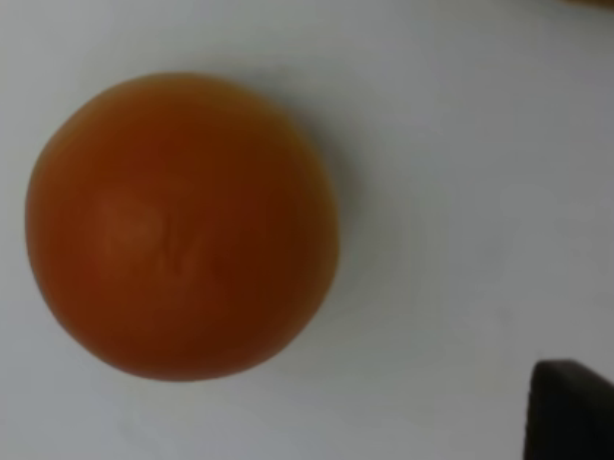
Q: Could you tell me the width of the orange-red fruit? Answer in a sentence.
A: The real-world width of the orange-red fruit is close to 6.3 cm.
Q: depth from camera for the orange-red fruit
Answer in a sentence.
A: Relative to the camera, the orange-red fruit sits at a depth of 16.0 cm.
